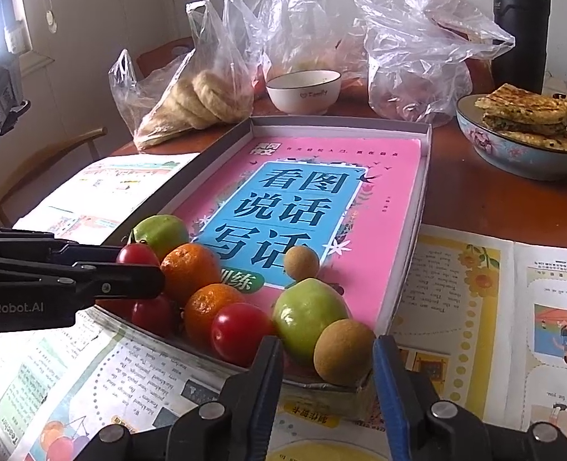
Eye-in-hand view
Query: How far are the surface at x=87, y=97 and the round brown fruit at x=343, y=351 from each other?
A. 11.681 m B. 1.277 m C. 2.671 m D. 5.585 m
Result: B
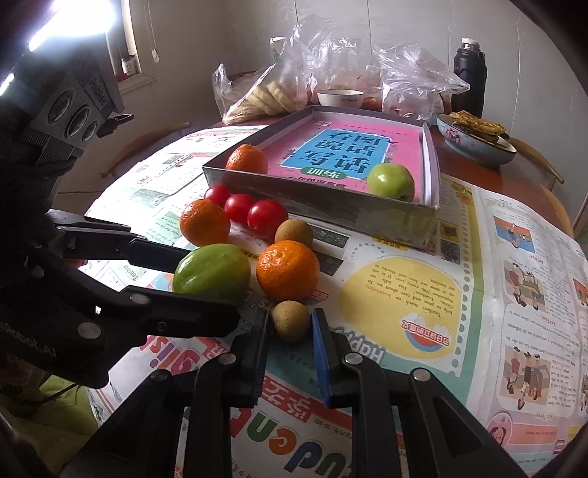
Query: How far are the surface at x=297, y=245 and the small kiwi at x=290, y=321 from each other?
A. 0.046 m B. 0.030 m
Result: A
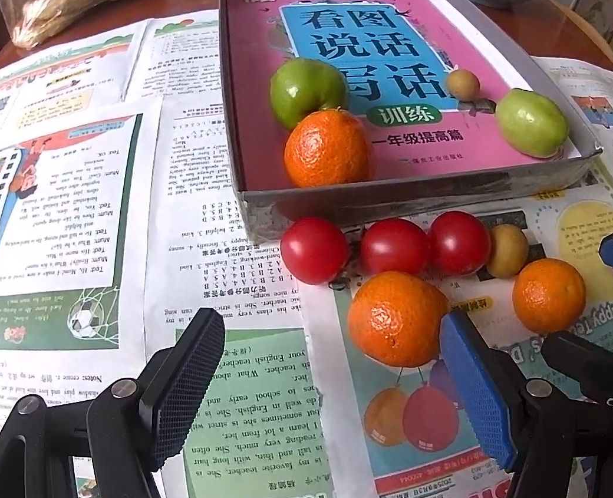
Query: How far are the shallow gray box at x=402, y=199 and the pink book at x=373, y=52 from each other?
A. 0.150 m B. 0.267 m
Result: A
